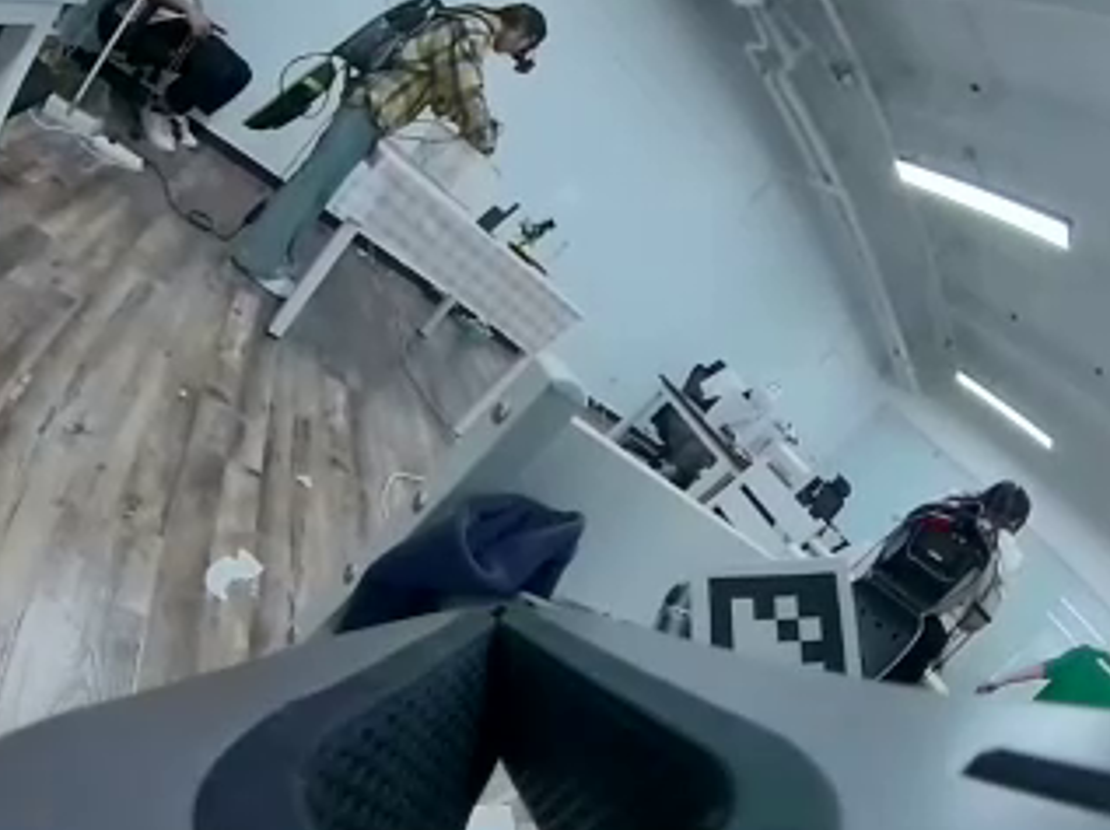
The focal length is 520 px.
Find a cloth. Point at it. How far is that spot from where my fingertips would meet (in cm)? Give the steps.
Where the fingertips would meet: pixel (530, 603), depth ≈ 11.0 cm
Cloth: pixel (505, 544), depth ≈ 23.9 cm
Ahead = object depth - fingertip depth = 23.9 - 11.0 = 12.9 cm
Right of the fingertips ≈ -0.2 cm
Down from the fingertips ≈ 3.2 cm
Total distance = sqrt(ahead^2 + right^2 + down^2) = sqrt(12.9^2 + (-0.2)^2 + 3.2^2) = 13.3 cm
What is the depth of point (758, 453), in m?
2.876
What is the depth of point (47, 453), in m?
0.816
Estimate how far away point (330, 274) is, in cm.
258.1
